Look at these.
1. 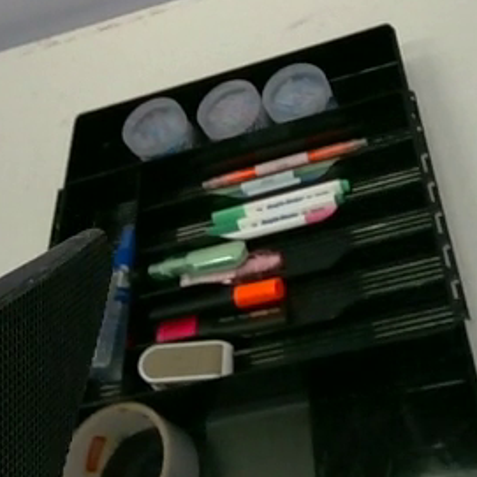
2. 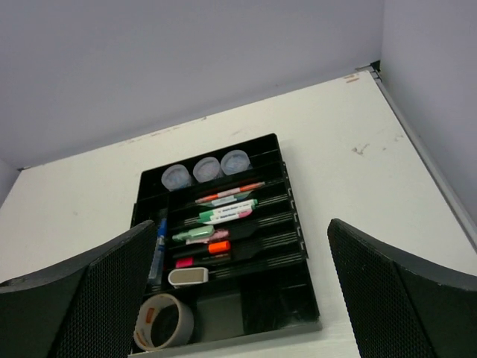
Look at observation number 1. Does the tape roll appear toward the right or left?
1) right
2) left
2
